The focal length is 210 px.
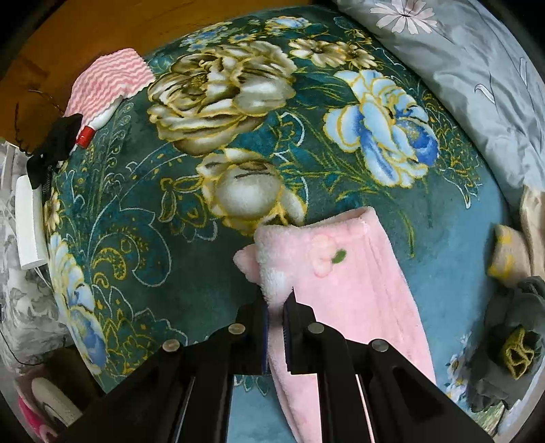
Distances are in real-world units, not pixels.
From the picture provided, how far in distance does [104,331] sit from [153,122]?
0.914ft

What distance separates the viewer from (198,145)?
21.4cm

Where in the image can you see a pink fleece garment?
(344, 292)

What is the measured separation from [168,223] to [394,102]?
0.349 m

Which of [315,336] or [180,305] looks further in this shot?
[180,305]

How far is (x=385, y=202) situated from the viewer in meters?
0.211

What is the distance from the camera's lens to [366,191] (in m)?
0.213

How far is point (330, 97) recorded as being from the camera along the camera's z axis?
0.746ft

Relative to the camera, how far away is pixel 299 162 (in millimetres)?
215

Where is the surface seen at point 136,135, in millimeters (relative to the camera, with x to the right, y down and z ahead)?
(-176, -122, 212)

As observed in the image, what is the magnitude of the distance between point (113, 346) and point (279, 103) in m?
0.375

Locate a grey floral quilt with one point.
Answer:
(470, 68)

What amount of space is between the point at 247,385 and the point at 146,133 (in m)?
0.324

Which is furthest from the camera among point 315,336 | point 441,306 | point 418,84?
point 418,84

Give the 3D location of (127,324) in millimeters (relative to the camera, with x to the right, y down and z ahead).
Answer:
(-169, 111, 185)

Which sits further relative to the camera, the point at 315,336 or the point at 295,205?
the point at 295,205

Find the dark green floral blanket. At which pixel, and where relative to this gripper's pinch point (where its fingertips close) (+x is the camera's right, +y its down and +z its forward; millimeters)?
[218, 143], offset (-59, -130, 84)

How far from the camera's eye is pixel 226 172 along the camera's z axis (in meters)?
0.211

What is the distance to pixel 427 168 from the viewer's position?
0.717 ft

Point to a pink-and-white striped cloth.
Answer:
[109, 82]

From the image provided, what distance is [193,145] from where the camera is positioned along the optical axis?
21.4cm
